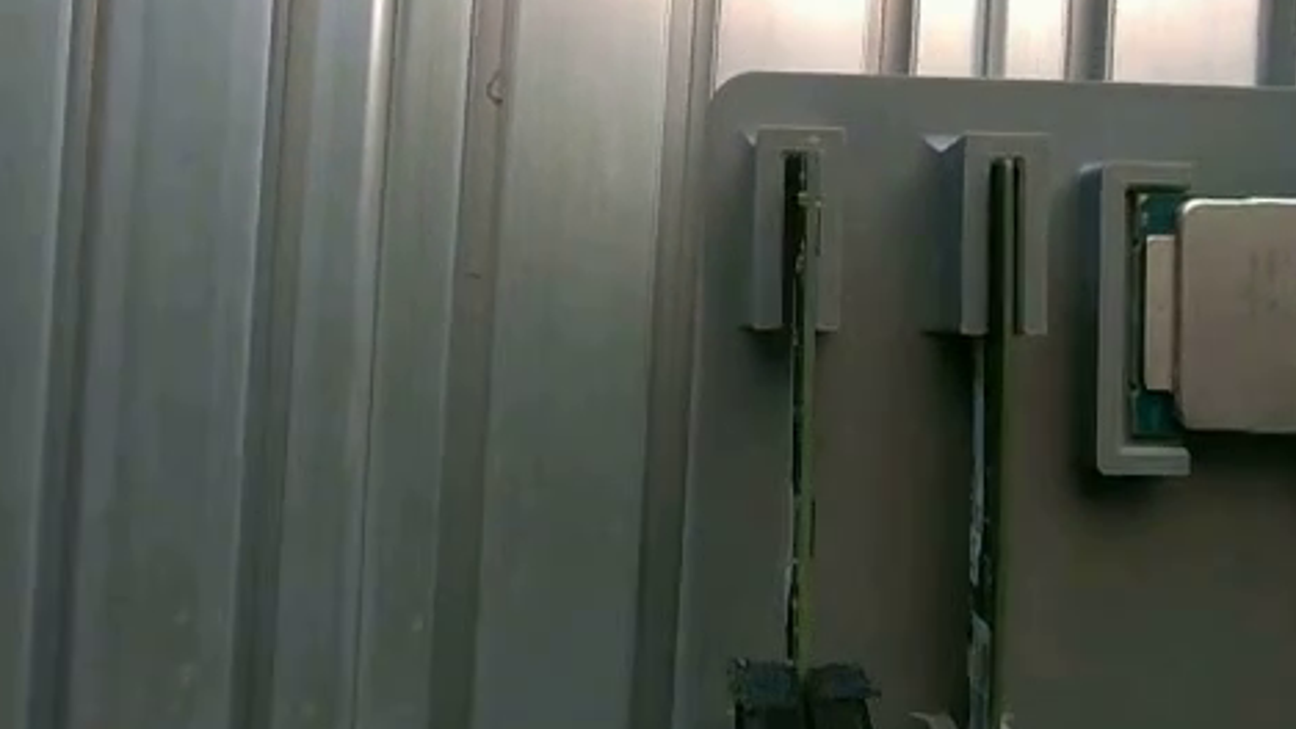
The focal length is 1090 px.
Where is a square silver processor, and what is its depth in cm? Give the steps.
Pixel: (1280, 277)
Endpoints: (1278, 200), (1278, 432)
Span in pixels = 432 - 200 = 232 px
Real span ≈ 4.3 cm
Depth = focal length · real span / span in pixels = 1090 · 4.3 / 232 = 20.2 cm
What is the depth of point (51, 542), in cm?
21.2
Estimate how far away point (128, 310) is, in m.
0.213
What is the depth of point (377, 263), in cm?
21.6
